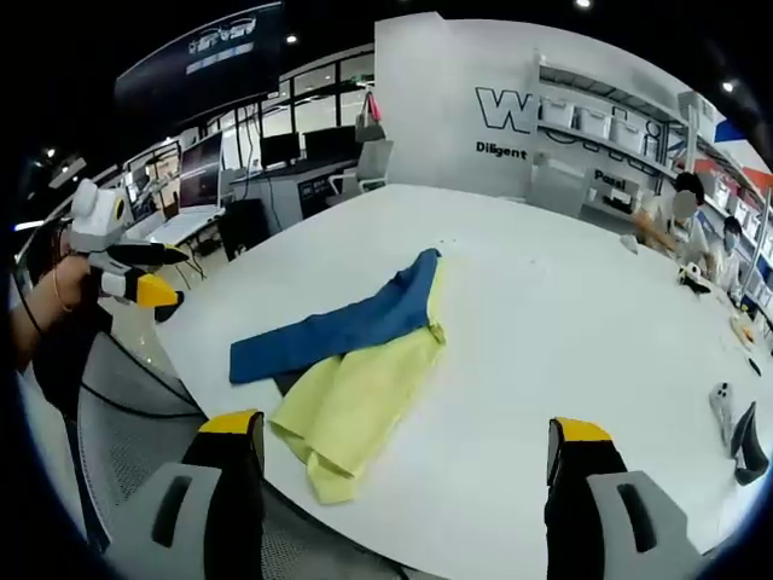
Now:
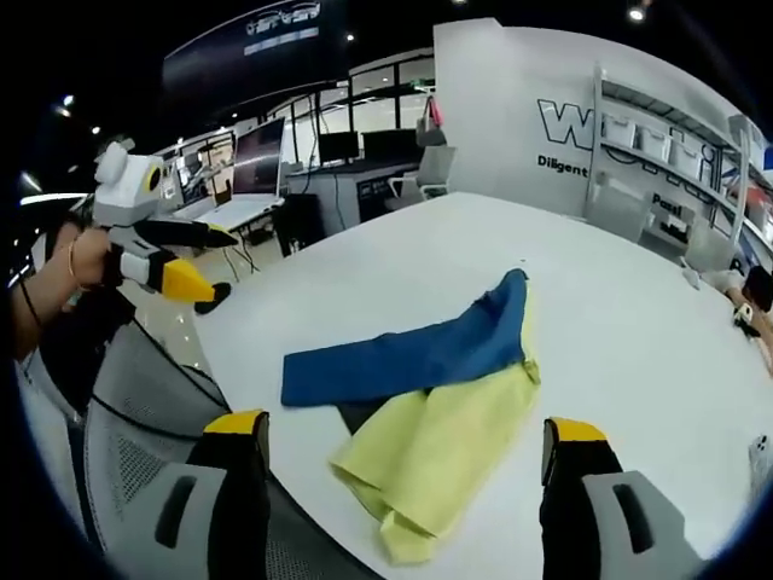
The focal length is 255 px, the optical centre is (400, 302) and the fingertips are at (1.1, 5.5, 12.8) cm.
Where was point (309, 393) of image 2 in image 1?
[251, 371]
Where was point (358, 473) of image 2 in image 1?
[288, 426]
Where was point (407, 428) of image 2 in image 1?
[325, 387]
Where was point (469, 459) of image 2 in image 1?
[375, 409]
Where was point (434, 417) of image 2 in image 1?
[345, 376]
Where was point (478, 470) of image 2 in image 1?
[386, 419]
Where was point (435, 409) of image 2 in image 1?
[347, 369]
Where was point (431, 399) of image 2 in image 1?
[344, 362]
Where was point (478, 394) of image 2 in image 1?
[386, 355]
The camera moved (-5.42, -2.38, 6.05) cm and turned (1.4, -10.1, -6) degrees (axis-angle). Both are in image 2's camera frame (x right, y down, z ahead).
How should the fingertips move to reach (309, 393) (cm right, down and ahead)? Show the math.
Same point in image 1: (251, 371)
Lens distortion: significant, but it mostly cancels in the depth
With the camera's turn undone = (251, 371) rotated by (-1.4, 10.1, 6) degrees = (299, 359)
Shift in y = 359 - 393 = -34 px
Pixels from centre = 359 - 302 = 57 px
Depth = (focal length × move down - pixels from centre × move ahead) / shift = (255 × (-2.38) - 57 × 6.05) / (-34) = (-606.9 - 344.85) / (-34) = -951.75 / (-34) = 28.0 cm
Right of the camera ≈ -11.0 cm
Down from the camera ≈ 10.9 cm
Offset = (right, down, depth) - fingertips = (-11.0, 10.9, 28.0) - (1.1, 5.5, 12.8) = (-12.1, 5.4, 15.2) cm
Between the fingers? no
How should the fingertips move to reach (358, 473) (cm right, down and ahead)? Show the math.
Same point in image 1: (288, 426)
Lens distortion: too large to triangulate
Estimated depth ≈ 18.9 cm
Right of the camera ≈ -3.8 cm
Down from the camera ≈ 15.2 cm
Offset = (right, down, depth) - fingertips = (-3.8, 15.2, 18.9) - (1.1, 5.5, 12.8) = (-4.9, 9.7, 6.1) cm
Between the fingers? no
